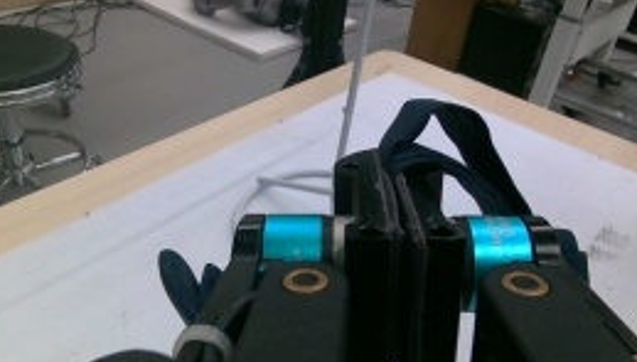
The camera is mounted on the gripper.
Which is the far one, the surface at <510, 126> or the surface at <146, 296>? The surface at <510, 126> is more distant.
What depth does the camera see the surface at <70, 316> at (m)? 0.301 meters, roughly.
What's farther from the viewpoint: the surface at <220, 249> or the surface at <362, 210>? The surface at <220, 249>, by depth.
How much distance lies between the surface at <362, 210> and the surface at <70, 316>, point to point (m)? Roughly 0.268 meters.
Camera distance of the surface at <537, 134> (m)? Roughly 0.552 meters.
